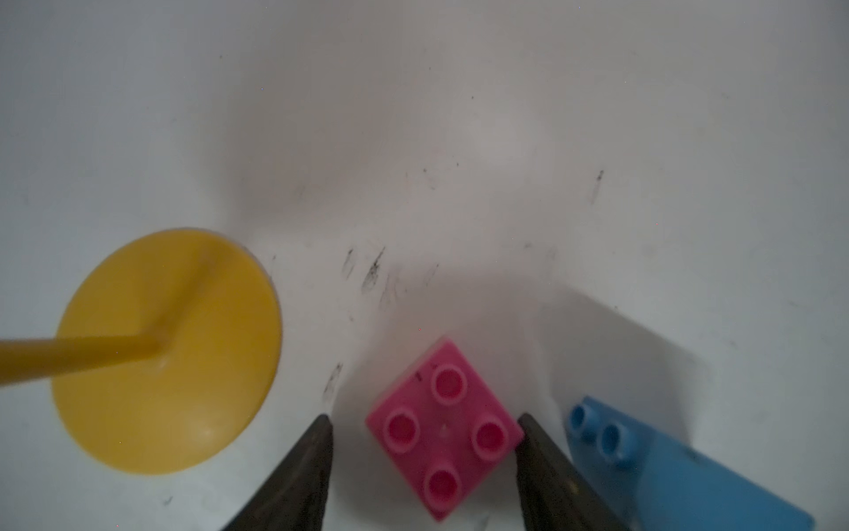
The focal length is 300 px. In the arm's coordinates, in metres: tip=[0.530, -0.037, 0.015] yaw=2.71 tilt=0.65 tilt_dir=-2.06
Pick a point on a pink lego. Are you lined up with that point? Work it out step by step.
Pink lego: pixel (446, 432)
Where the gripper would land, going straight down: (421, 432)
Error right in the picture ~ 0.007 m
Error up in the picture ~ 0.004 m
Picture right, in the arm's axes = (cos(yaw), sin(yaw)) = (cos(2.71), sin(2.71)) = (-0.908, 0.418)
Picture up, in the arm's axes = (-sin(yaw), cos(yaw)) = (-0.418, -0.908)
Move = error right * picture right + error up * picture up = 0.007 * (-0.908, 0.418) + 0.004 * (-0.418, -0.908) = (-0.008, -0.001) m
Target = tip + move = (0.530, -0.037) + (-0.008, -0.001) = (0.522, -0.038) m
Distance to move = sqrt((-0.008)**2 + (-0.001)**2) = 0.008 m
Lined up (within 0.02 m)? 0.008 < 0.02, so yes
